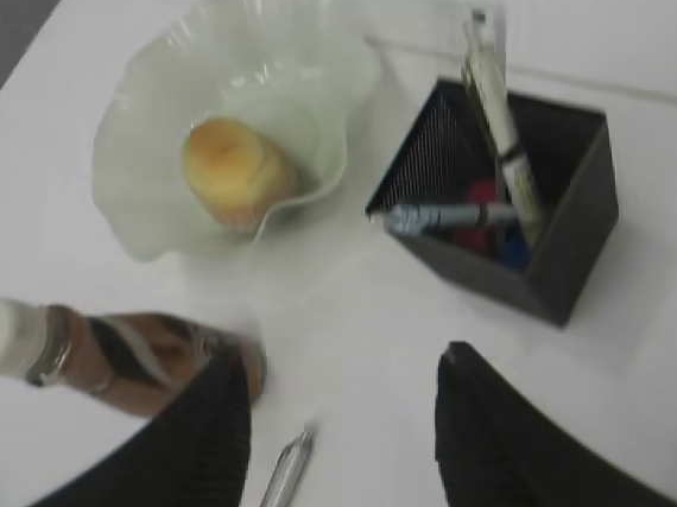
Tell me how far into the scene the golden-brown oval bread seen at (238, 165) sits, measured from the camera. (in cm) A rough figure will do. Spell it out.
thirty-three centimetres

Camera-to-point at (181, 401) range (cm)? A rough figure will do. Spell it out.
nine centimetres

Let me check the distance from the golden-brown oval bread seen at (238, 165) to the point at (35, 112). (in cm) A rough figure will do. Spell it out.
thirty-six centimetres

Distance from the point at (464, 77) to the point at (626, 362) (cm)? A rough figure will do. Spell it out.
fifteen centimetres

The point at (181, 401) and the point at (141, 279): distance (cm)? A rough figure will do. Spell it out.
thirty-seven centimetres

